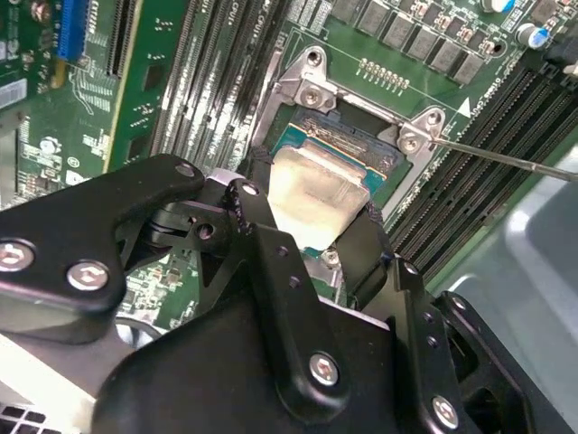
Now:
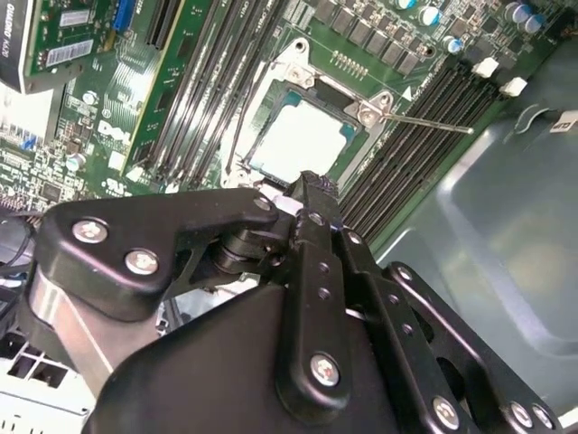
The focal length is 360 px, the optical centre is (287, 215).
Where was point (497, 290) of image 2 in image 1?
out of view
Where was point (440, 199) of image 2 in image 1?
[508, 237]
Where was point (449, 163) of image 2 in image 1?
[522, 192]
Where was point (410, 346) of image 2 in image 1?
on the gripper
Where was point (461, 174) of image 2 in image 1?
[541, 205]
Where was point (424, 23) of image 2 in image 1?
[494, 10]
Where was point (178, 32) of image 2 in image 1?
[138, 57]
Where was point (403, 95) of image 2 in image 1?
[459, 110]
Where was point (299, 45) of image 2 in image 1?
[312, 56]
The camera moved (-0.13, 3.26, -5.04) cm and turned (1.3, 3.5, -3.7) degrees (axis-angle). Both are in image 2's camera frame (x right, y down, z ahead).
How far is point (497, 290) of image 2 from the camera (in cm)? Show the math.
In image 1: out of view, so can't triangulate
Depth by eye ≈ 16.2 cm
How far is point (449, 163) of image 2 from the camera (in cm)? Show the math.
In image 1: (522, 192)
Lens distortion: small
With the camera's turn undone = (522, 192) rotated by (-1.3, -3.5, 3.7) degrees = (492, 215)
Disparity in y = 215 − 163 = 52 px
Pixels from centre = 215 − 215 = 0 px
Depth = (focal length × move down − pixels from centre × move ahead) / disparity = (360 × 3.26 − 0 × (-5.04)) / 52 = (1173.6 − 0) / 52 = 1173.6 / 52 = 22.6 cm
